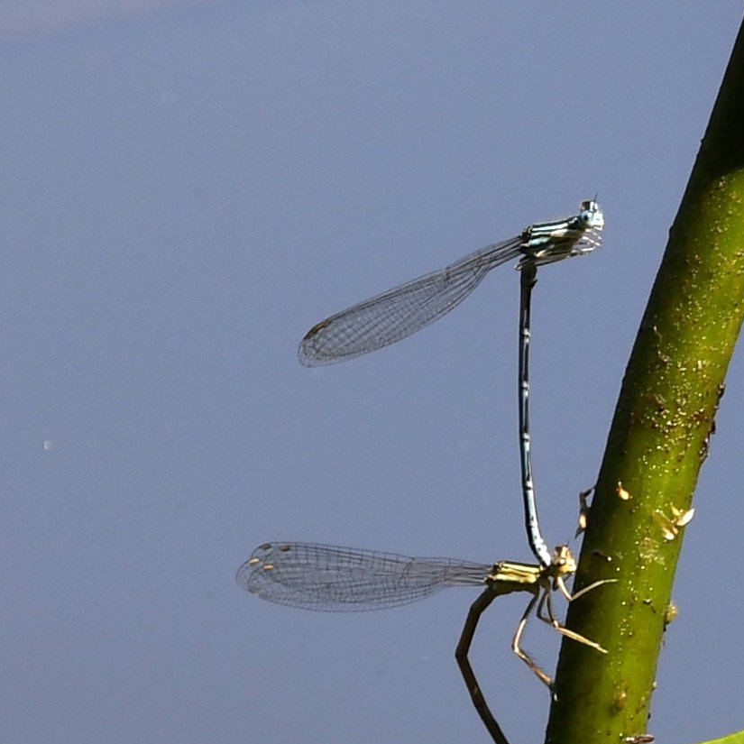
(1) Tell me the distance from the viewpoint to point (697, 234).
A: 12.6 cm B: 23.6 cm
Solution: A: 12.6 cm
(2) Is point (608, 569) nearer to the point the photo was taken from than the damselfly at (408, 585)?
A: Yes B: No
Solution: A: Yes
(3) What is the direct line distance between point (608, 569) and the mating damselfly pair at (426, 577)?
A: 3.4 cm B: 10.9 cm C: 19.3 cm D: 6.1 cm
Solution: D: 6.1 cm
